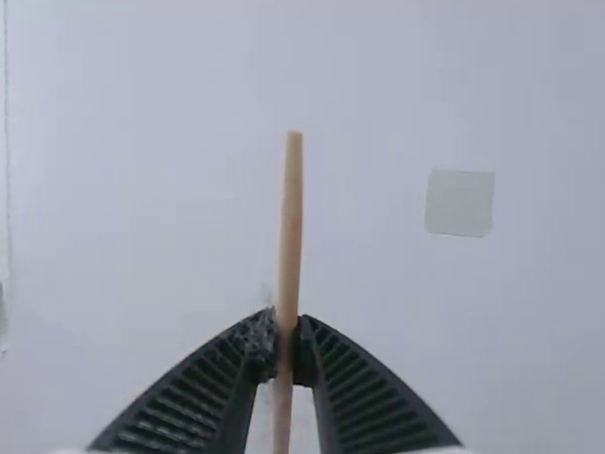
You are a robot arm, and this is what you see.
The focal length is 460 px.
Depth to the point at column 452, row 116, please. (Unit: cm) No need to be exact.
41cm
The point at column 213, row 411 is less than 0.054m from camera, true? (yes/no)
no
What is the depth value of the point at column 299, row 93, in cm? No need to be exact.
44cm
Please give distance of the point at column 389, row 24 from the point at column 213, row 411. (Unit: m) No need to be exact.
0.41m
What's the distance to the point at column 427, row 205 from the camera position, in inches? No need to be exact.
16in
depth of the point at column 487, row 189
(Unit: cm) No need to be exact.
40cm
